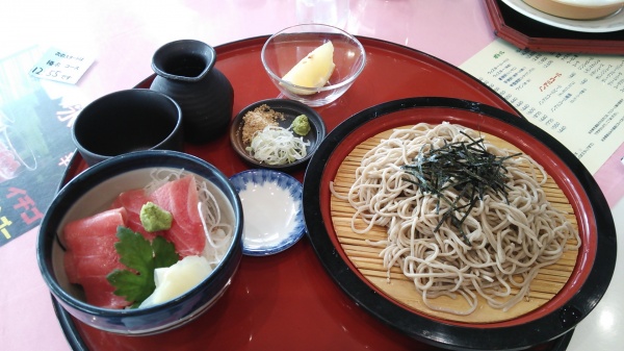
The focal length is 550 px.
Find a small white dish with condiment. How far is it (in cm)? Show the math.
Pixel: (269, 210)
Opposite edges: (263, 169), (275, 252)
Size in the image = √((275 − 263)² + (252 − 169)²) = 84 px
Physical size ≈ 6.4 cm
Distance = focal length × physical size / size in the image = 550 × 6.4 / 84 = 41.9 cm
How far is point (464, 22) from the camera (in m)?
0.644
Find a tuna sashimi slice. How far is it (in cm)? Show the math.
Pixel: (95, 255)
Opposite edges: (94, 215), (97, 305)
Size in the image = √((97 − 94)² + (305 − 215)²) = 90 px
Physical size ≈ 5.8 cm
Distance = focal length × physical size / size in the image = 550 × 5.8 / 90 = 35.4 cm
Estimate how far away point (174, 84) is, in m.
0.427
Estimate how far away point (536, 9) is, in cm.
61.0
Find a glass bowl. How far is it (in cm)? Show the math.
Pixel: (301, 48)
Opposite edges: (261, 55), (364, 66)
Size in the image = √((364 − 261)² + (66 − 55)²) = 104 px
Physical size ≈ 10.2 cm
Distance = focal length × physical size / size in the image = 550 × 10.2 / 104 = 53.9 cm
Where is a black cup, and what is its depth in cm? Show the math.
Pixel: (128, 125)
Opposite edges: (72, 134), (181, 116)
Size in the image = √((181 − 72)² + (134 − 116)²) = 110 px
Physical size ≈ 8.7 cm
Distance = focal length × physical size / size in the image = 550 × 8.7 / 110 = 43.5 cm
